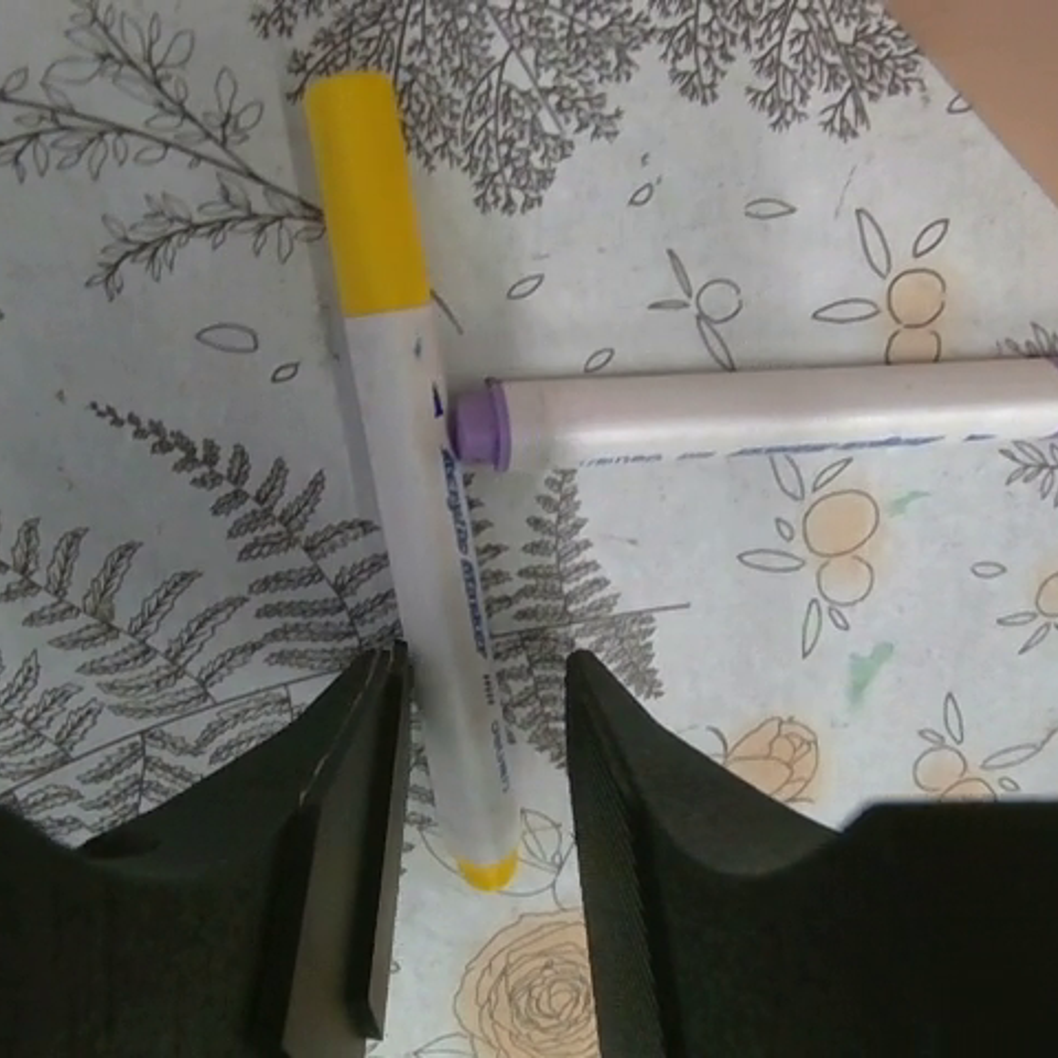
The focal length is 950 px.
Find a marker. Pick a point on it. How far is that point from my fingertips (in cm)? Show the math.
Where the fingertips would meet: at (482, 658), depth ≈ 14.9 cm
Marker: at (358, 148), depth ≈ 12.3 cm
Forward = object depth − fingertip depth = 12.3 − 14.9 = -2.6 cm
Right of the fingertips ≈ -1.6 cm
Down from the fingertips ≈ -7.0 cm
Distance = √(forward² + right² + down²) = √((-2.6)² + (-1.6)² + (-7.0)²) = 7.6 cm
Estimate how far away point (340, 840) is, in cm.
7.9
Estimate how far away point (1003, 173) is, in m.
0.142
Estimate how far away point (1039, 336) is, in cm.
14.9
